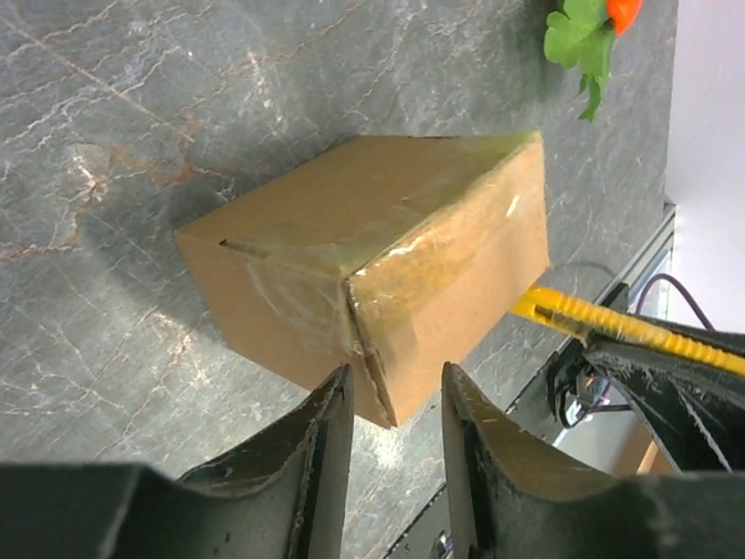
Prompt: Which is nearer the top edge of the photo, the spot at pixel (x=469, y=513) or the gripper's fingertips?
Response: The gripper's fingertips are closer to the top edge than the spot at pixel (x=469, y=513).

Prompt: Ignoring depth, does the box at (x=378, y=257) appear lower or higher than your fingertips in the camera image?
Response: The box at (x=378, y=257) is higher in the camera image.

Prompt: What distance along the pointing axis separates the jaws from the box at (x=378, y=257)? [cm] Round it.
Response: 2 cm along the approach axis.

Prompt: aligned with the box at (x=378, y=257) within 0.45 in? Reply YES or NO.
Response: NO

